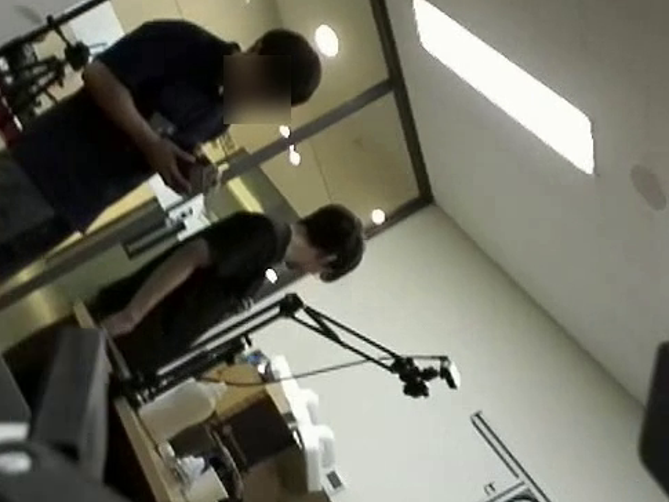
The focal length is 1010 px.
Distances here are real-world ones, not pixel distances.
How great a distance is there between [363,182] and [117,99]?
316.8cm

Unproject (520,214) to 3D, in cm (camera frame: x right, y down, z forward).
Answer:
(86.1, -17.2, 496.0)

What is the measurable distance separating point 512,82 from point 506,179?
72.5cm

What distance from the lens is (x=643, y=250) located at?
412.3 cm

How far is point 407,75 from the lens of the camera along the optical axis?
5.261 metres

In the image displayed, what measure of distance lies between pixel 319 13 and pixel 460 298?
1651 millimetres

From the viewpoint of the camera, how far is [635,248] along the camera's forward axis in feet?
13.623

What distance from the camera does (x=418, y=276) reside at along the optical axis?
5.563 metres

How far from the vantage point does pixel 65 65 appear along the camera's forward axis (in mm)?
3627

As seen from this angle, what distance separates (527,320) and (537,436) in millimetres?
658

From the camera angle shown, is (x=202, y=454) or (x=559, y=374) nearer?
(x=202, y=454)

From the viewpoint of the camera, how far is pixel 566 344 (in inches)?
205.40

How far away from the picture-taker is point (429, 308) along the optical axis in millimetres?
5429

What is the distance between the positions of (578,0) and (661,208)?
820mm

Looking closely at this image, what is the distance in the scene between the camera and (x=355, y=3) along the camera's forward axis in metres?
5.074

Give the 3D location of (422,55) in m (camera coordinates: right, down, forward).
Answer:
(0.411, -0.943, 4.998)

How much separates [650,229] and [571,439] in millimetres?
1312

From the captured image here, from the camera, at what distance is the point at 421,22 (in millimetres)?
4706

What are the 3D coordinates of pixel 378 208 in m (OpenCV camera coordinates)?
(0.235, -0.237, 5.805)
